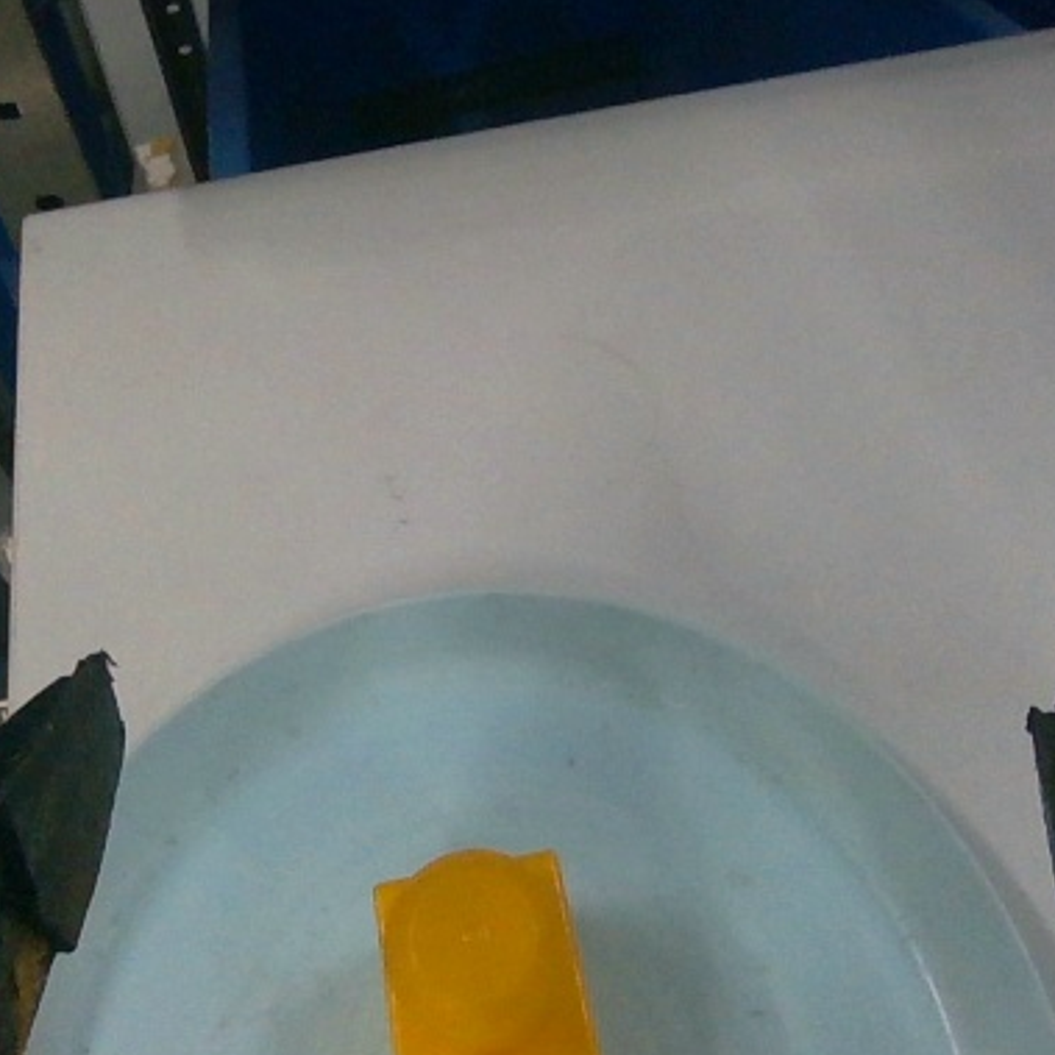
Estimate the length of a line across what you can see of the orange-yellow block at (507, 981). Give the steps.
Real size ≈ 2.7 cm
Endpoints: (389, 998), (579, 972)
Apparent size = √((579 − 389)² + (998 − 972)²) = 192 px
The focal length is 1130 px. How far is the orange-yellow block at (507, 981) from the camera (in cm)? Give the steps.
Depth = focal length × real size / apparent size = 1130 × 2.7 / 192 = 15.9 cm
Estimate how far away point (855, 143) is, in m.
0.353
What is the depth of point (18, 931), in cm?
8.2
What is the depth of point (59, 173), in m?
0.484
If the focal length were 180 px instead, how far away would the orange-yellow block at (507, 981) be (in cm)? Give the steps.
Depth = focal length × real size / apparent size = 180 × 2.7 / 192 = 2.5 cm
